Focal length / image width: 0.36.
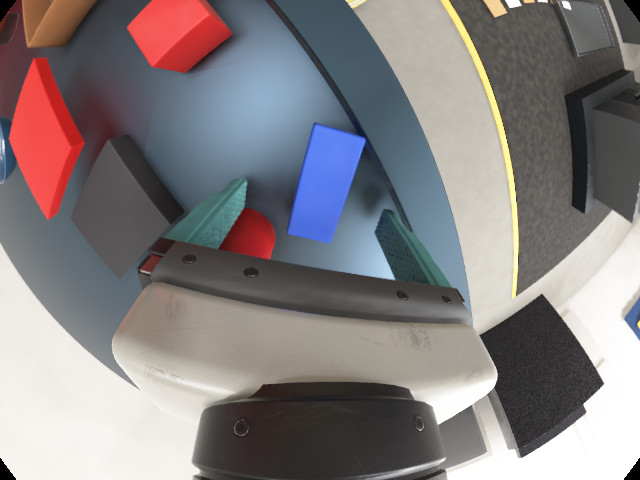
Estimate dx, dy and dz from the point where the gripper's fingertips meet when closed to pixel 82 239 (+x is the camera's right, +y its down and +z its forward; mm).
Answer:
(-326, 26, 20)

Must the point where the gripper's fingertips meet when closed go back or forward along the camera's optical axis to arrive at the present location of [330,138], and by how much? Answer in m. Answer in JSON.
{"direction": "back", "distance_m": 0.046}

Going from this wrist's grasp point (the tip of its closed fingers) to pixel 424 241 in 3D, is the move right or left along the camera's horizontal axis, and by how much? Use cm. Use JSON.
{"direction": "right", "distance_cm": 9.3}

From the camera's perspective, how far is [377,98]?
0.417 feet

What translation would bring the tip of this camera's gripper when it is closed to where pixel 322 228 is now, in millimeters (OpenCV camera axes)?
(7, 18, -14)

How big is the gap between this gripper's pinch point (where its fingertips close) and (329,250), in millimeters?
54

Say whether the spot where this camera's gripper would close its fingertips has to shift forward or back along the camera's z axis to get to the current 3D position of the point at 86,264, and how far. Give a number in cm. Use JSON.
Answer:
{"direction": "forward", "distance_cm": 4.2}

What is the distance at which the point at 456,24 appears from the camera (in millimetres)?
647

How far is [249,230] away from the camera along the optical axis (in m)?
0.17

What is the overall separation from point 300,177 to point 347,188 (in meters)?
0.03

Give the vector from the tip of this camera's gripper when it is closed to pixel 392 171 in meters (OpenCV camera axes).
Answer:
(0.055, -0.022, -0.031)

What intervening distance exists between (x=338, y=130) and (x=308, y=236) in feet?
0.26

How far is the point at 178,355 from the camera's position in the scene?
3.8 centimetres

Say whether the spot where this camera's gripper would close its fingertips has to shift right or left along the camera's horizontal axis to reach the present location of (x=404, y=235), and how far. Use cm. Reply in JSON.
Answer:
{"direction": "right", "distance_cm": 6.1}

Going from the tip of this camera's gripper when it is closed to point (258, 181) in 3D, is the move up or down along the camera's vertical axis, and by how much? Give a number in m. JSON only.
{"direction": "up", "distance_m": 0.022}

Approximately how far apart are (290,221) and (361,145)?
0.07 metres

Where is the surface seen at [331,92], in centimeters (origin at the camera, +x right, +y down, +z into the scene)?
(0.9, -11.0, 15.0)

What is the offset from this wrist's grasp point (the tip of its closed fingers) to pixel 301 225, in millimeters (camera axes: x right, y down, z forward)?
(-9, 16, -15)

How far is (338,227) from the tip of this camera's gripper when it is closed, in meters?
0.04

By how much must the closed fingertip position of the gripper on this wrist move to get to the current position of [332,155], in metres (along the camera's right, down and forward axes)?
(0.013, -0.028, -0.041)
